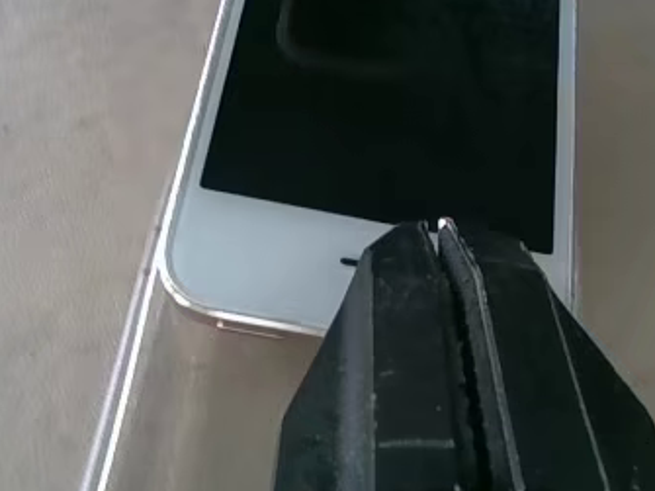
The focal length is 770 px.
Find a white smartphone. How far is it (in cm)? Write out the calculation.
Location: (392, 71)
Opposite edges: (215, 30), (573, 32)
Apparent size = sqrt((573 - 215)^2 + (32 - 30)^2) = 358 px
Real size: about 5.6 cm
Depth = focal length * real size / apparent size = 770 * 5.6 / 358 = 12.0 cm
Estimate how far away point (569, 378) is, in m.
0.064
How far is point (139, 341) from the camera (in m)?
0.102
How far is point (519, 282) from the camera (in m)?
0.075
